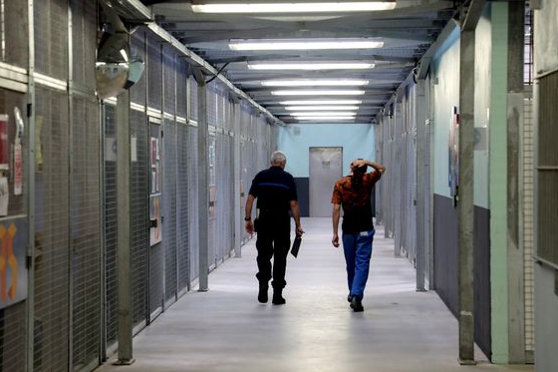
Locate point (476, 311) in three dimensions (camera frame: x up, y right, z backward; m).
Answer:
(-0.97, 1.53, -13.64)

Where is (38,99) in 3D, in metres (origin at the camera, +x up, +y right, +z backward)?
(0.48, -1.32, -9.70)

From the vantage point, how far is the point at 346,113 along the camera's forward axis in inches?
1525

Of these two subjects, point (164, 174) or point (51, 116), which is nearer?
point (51, 116)

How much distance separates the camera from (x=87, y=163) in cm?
1164

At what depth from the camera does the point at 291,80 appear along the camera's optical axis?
24.3 m

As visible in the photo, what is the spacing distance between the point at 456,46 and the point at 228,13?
3340 millimetres

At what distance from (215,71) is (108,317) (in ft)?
26.7

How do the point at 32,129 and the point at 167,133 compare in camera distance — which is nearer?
the point at 32,129

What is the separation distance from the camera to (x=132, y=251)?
14042 mm

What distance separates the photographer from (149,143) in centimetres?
1535

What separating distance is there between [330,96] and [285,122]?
58.4 feet

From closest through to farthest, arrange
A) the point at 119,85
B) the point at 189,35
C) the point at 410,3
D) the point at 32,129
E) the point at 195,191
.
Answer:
the point at 32,129 < the point at 119,85 < the point at 410,3 < the point at 189,35 < the point at 195,191

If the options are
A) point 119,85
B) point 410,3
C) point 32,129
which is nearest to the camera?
point 32,129

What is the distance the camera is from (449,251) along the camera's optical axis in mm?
17117

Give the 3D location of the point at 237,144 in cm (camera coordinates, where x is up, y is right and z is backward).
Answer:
(66, -65, -2779)

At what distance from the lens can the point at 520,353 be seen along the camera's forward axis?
1230 centimetres

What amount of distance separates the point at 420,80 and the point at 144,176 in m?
6.08

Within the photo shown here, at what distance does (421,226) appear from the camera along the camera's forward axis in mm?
19848

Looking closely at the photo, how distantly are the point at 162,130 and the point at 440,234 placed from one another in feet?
11.9

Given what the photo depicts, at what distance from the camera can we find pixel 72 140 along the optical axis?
10910 millimetres

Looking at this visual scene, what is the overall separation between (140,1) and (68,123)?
1.87 metres

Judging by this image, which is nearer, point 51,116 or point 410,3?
point 51,116
